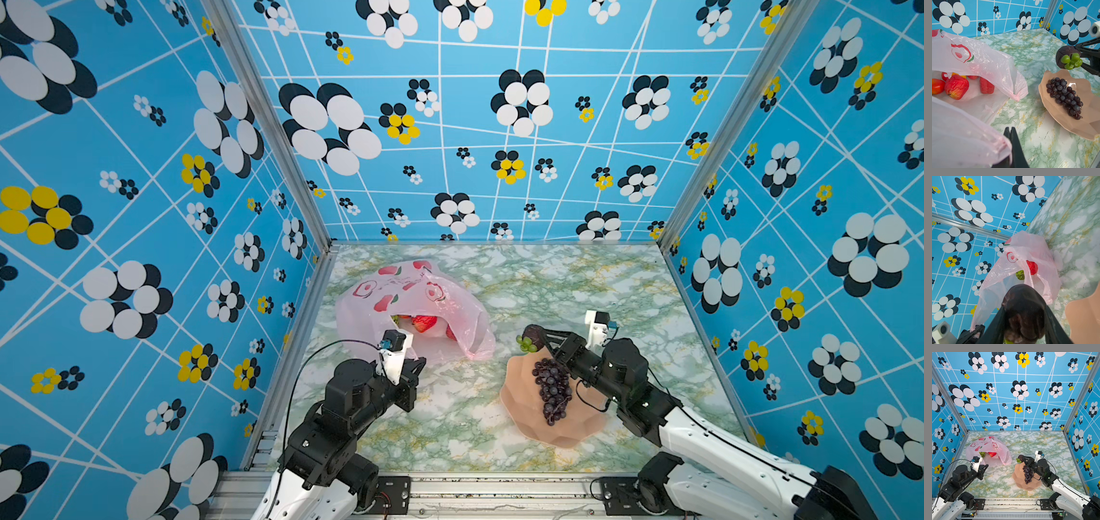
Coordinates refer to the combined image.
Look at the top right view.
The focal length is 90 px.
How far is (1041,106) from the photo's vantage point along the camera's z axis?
370 mm

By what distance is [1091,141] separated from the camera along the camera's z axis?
1.110ft

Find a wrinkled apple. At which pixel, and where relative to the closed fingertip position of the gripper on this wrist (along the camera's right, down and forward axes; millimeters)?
(956, 87), offset (-175, -36, 180)

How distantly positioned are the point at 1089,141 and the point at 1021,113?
0.758 feet

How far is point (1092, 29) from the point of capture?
0.29 m

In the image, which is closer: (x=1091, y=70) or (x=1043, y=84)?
(x=1091, y=70)

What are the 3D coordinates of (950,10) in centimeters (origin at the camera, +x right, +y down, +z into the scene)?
(-32.4, -33.9, 42.2)

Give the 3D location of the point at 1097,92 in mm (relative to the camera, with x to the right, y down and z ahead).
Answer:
(385, 39, 482)

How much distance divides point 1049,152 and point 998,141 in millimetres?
256

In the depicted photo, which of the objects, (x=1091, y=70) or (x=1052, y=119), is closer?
(x=1091, y=70)

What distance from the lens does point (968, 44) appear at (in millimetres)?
241

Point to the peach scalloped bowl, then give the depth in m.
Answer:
(1096, 125), 0.329 m

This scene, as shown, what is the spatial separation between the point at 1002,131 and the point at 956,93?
0.18m

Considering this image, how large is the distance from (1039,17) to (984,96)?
2.557ft

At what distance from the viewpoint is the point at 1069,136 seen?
33.0 centimetres

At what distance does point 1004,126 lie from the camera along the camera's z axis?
0.984 ft

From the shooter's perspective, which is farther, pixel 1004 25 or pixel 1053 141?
pixel 1004 25

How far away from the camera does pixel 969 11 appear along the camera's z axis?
46.9 centimetres

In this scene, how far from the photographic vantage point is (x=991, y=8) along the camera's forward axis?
0.52 metres
